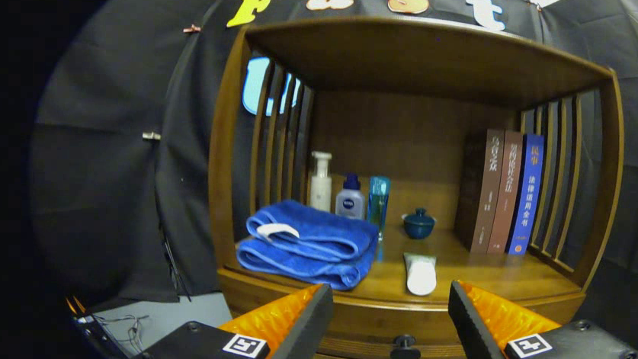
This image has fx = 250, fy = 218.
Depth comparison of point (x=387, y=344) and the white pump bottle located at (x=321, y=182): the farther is the white pump bottle located at (x=321, y=182).
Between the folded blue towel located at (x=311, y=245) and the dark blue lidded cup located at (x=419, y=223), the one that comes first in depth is the folded blue towel.
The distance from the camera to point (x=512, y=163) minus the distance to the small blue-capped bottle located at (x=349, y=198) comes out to -15.7 centimeters.
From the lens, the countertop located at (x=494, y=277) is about 27.5 centimeters away.
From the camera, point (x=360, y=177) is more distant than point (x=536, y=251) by 27.7 centimeters.
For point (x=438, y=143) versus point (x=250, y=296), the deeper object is point (x=438, y=143).
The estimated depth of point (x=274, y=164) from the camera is 49.4 centimeters.
